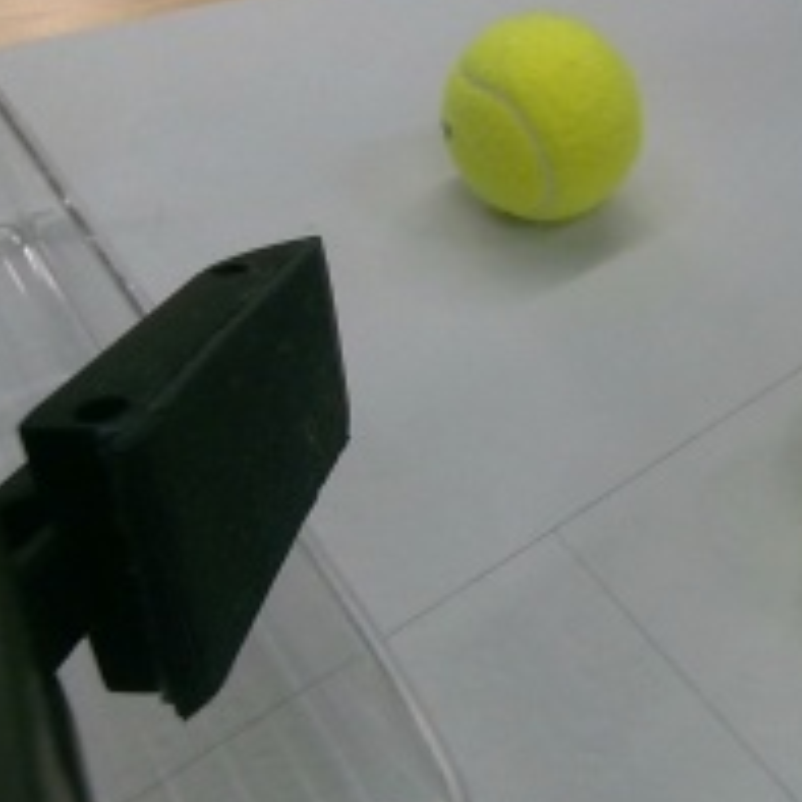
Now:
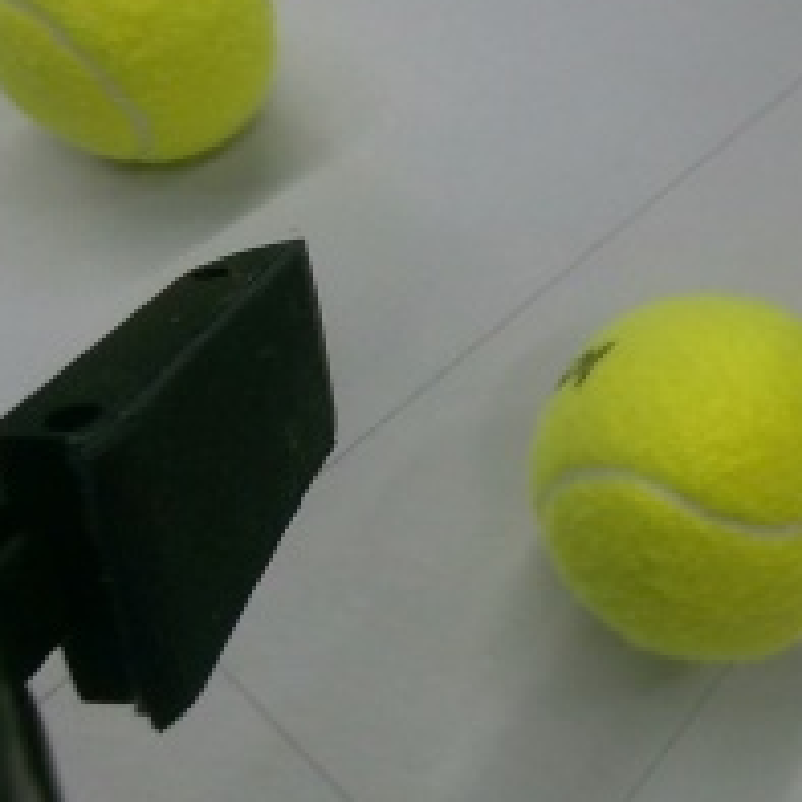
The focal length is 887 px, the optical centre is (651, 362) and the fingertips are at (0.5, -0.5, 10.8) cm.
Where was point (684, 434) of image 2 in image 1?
out of view
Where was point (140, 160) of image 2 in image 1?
[526, 217]
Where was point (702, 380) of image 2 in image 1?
out of view
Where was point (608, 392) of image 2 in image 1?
out of view
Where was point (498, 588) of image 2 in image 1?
out of view
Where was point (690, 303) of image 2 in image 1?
out of view
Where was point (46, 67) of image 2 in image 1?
[506, 141]
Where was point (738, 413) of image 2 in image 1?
out of view
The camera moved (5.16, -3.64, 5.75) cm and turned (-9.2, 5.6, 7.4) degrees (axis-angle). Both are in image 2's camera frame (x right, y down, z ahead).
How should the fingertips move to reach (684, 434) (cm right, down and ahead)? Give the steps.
Same point in image 1: out of view, so can't triangulate
Depth ≈ 13.6 cm
Right of the camera = (x − centre x) × depth / focal length = (684 − 651) × 13.6 / 887 = 0.5 cm
Down from the camera = (y − centre y) × depth / focal length = (434 − 362) × 13.6 / 887 = 1.1 cm
From the fingertips = (right, down, depth) − fingertips = (0.5, 1.1, 13.6) − (0.5, -0.5, 10.8) = (0.0, 1.6, 2.8) cm
Between the fingers? no
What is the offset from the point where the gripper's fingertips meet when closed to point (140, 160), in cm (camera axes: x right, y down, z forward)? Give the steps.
Same point in image 1: (526, 217)
Lens distortion: small
With the camera's turn undone = (526, 217) rotated by (9.2, -5.6, -7.4) degrees = (401, 86)
Shift in x = 401 − 140 = 261 px
Pixels from centre = 401 − 651 = -250 px
Depth = (focal length × move right − pixels from centre × move ahead) / shift = (887 × 5.16 − (-250) × 5.75) / 261 = (4576.92 − (-1437.5)) / 261 = 6014.42 / 261 = 23.0 cm
Right of the camera = (x − centre x) × depth / focal length = (140 − 651) × 23.0 / 887 = -13.3 cm
Down from the camera = (y − centre y) × depth / focal length = (160 − 362) × 23.0 / 887 = -5.2 cm
From the fingertips = (right, down, depth) − fingertips = (-13.3, -5.2, 23.0) − (0.5, -0.5, 10.8) = (-13.8, -4.7, 12.2) cm
Between the fingers? no
